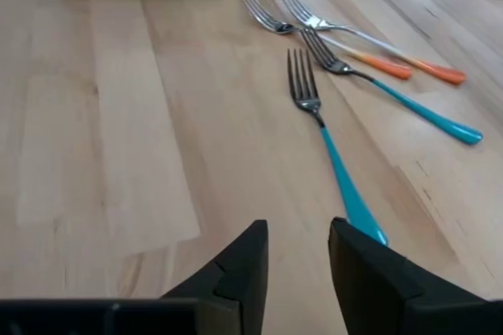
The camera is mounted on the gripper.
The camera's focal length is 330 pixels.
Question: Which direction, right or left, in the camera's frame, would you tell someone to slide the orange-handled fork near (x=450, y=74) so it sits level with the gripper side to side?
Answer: left

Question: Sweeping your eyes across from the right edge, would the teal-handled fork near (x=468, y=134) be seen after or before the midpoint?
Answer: before

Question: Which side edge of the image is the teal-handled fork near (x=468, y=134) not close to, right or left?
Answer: left

